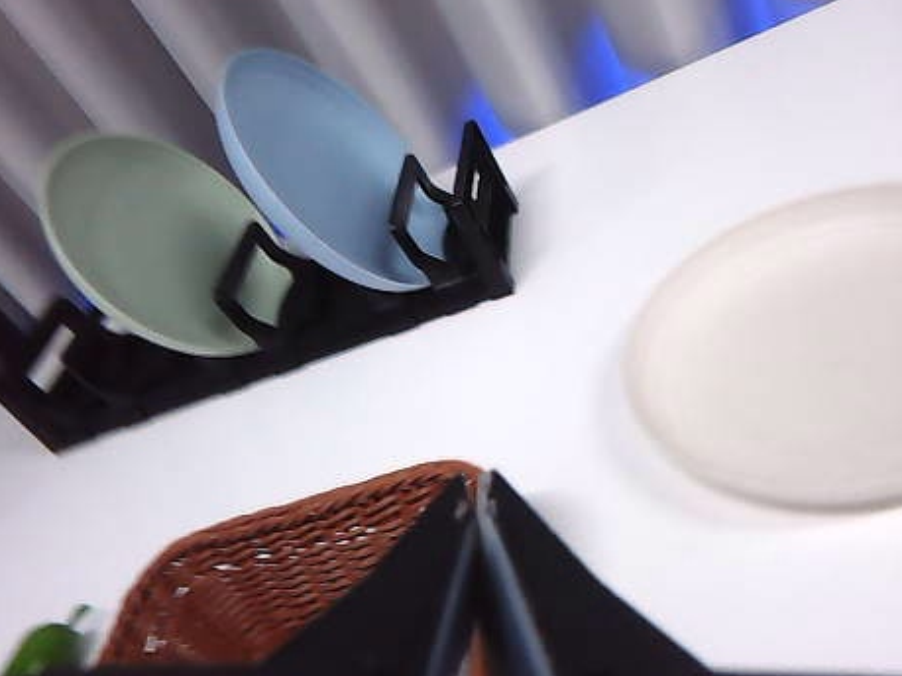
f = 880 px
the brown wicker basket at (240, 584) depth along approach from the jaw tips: 23.2 cm
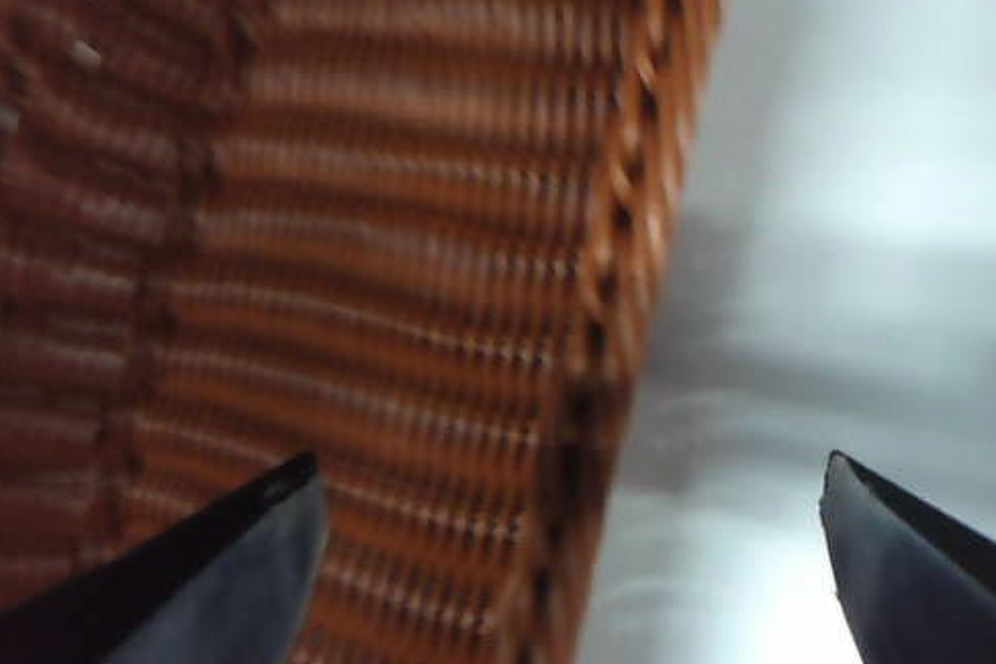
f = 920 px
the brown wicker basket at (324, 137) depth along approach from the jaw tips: 15.0 cm
